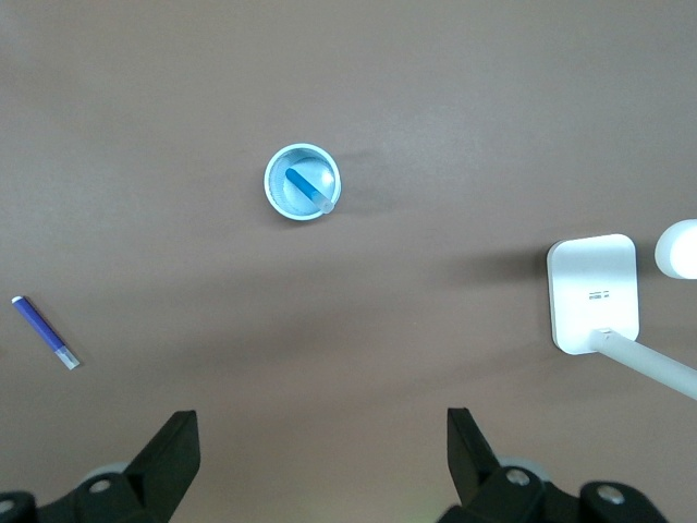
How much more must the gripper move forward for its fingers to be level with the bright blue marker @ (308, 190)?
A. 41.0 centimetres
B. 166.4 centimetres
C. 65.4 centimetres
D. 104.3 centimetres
A
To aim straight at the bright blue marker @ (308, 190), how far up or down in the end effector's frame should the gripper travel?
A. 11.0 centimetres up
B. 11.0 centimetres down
A
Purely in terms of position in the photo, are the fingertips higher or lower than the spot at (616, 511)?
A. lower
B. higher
B
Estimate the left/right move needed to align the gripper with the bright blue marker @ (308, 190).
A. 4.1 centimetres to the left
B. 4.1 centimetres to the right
A
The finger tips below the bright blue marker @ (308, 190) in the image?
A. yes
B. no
A
